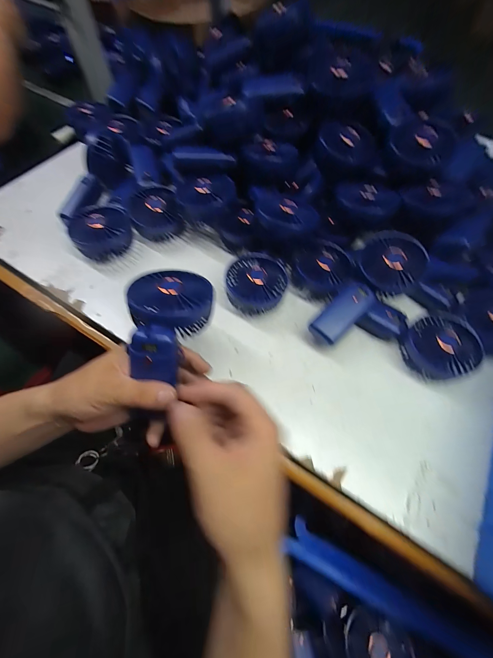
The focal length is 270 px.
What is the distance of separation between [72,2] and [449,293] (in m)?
0.831

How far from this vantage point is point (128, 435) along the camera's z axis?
445mm

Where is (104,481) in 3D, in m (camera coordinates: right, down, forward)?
(-0.201, 0.215, 0.375)

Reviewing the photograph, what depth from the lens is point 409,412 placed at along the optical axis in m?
0.333

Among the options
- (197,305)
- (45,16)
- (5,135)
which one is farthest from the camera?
(45,16)

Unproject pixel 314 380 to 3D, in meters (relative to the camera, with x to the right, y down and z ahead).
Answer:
(0.088, 0.067, 0.344)

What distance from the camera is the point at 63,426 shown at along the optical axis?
0.253 metres

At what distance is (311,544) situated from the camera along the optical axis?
0.419 metres

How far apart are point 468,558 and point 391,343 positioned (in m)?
0.234

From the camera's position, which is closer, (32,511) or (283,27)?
(32,511)

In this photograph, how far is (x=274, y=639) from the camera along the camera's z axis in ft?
0.525

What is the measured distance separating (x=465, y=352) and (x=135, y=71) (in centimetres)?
81.8

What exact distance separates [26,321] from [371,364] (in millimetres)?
838

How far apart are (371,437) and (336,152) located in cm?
41.0

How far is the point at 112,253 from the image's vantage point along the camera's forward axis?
0.415 m

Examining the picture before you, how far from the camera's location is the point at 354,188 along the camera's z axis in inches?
15.54

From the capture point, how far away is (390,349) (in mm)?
364

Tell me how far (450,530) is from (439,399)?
0.140 m

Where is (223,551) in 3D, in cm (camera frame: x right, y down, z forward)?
(-1.5, 14.0, 16.7)

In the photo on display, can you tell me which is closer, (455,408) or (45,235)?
(455,408)

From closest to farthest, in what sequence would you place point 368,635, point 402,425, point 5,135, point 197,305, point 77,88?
point 197,305, point 402,425, point 368,635, point 5,135, point 77,88

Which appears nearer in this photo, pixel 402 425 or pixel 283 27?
pixel 402 425

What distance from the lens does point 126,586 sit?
0.959ft
